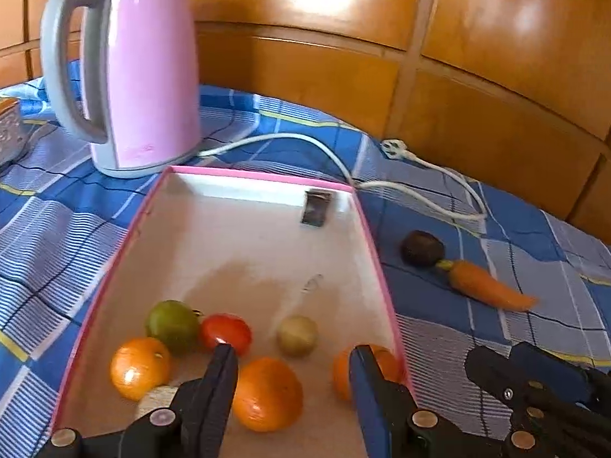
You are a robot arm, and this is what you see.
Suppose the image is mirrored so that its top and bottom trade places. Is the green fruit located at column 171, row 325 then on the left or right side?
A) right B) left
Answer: B
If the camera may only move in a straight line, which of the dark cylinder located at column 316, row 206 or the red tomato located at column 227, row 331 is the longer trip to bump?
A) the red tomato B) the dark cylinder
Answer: B
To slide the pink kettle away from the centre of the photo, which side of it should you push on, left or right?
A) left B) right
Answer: B
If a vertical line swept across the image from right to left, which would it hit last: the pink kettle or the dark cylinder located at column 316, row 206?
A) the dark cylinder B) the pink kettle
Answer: B
